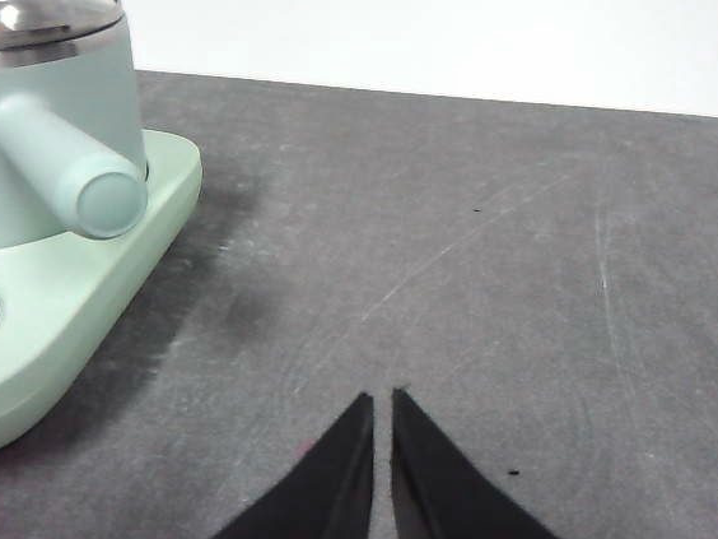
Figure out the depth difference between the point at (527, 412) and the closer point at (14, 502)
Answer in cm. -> 5.1 centimetres.
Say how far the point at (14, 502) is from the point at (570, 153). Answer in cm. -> 51.5 centimetres.
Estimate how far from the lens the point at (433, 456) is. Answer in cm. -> 9.1 centimetres.
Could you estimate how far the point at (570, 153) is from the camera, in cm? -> 55.6 centimetres.
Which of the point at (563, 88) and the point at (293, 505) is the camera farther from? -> The point at (563, 88).
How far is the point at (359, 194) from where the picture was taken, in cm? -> 45.8 centimetres.
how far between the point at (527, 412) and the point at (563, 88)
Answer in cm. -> 49.7 centimetres.
